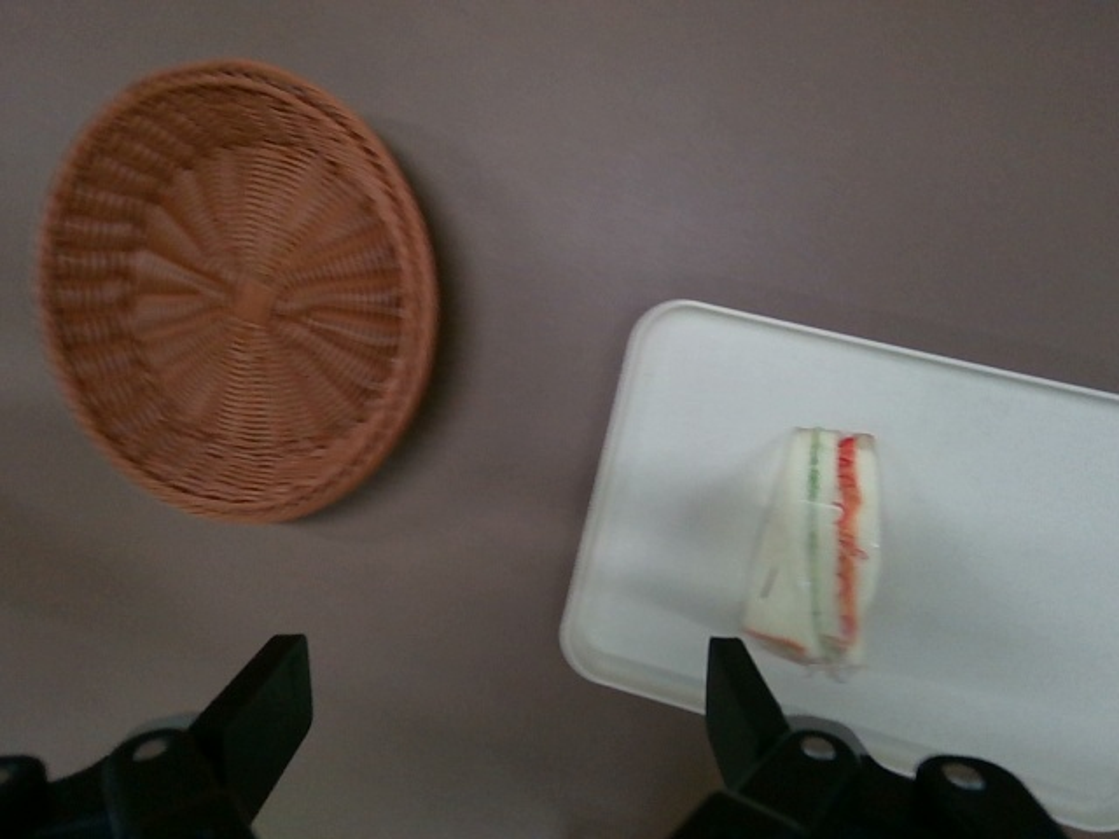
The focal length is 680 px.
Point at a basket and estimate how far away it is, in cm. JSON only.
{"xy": [238, 305], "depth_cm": 47.9}
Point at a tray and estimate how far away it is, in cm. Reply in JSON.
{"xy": [992, 651], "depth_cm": 42.5}
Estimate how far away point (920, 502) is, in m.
0.42
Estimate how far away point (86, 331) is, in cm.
47.8
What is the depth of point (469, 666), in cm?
49.4
